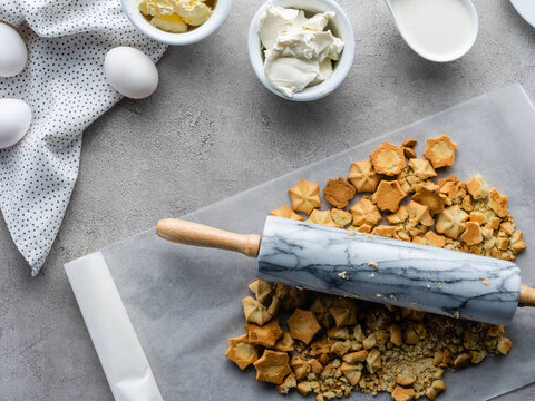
Question: width check, the white cream cheese near 297,48 vs 0.12 m: is it wider
Answer: nope

Question: For this image, determine the depth of the white egg near 130,72. Round it. Reply in plain English.
Answer: Approximately 0.90 m.

Question: Judging by the image, how wide do you think the white egg near 130,72 is? Round it. Reply in plain English.
Answer: Maybe 0.04 m.

